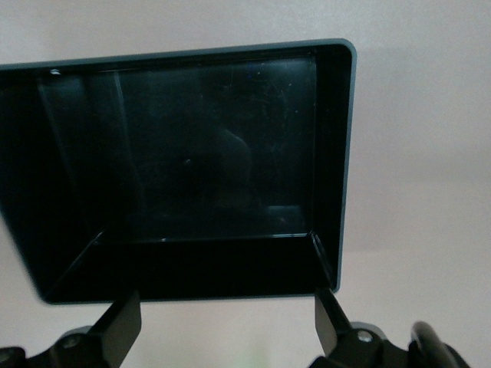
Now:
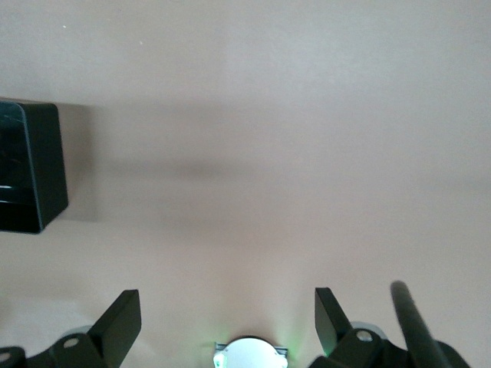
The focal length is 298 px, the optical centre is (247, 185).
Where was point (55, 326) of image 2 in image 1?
out of view
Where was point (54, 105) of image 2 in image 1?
out of view
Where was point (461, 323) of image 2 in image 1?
out of view
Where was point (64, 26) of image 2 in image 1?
out of view
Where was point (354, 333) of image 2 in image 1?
on the gripper
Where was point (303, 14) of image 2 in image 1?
out of view
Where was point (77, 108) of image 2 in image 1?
out of view
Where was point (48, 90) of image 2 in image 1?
out of view
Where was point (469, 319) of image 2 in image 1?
out of view
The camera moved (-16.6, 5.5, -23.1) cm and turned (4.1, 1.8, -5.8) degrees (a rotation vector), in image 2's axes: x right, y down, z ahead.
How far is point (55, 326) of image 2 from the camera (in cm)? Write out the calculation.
Same point in image 1: out of view, so can't triangulate
Estimated depth ≈ 77.6 cm
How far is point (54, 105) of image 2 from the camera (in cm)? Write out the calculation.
Same point in image 1: out of view, so can't triangulate
Estimated depth ≈ 57.5 cm
